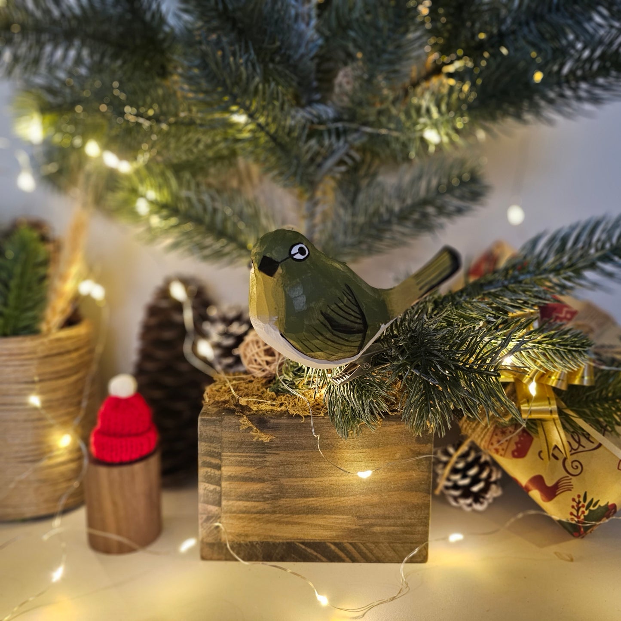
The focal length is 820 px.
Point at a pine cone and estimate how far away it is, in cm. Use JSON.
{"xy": [172, 377], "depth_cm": 52.9}
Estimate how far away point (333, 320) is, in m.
0.35
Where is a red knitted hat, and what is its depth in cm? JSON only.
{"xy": [123, 425], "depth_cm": 42.9}
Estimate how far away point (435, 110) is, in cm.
43.2
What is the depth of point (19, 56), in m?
0.48
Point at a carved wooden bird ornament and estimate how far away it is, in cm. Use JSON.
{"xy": [328, 299], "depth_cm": 35.6}
